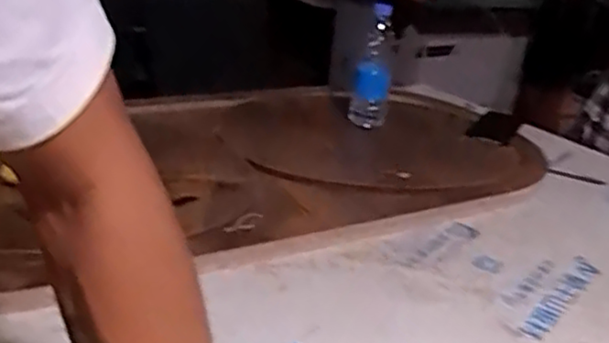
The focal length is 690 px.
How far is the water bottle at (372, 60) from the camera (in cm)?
120.0
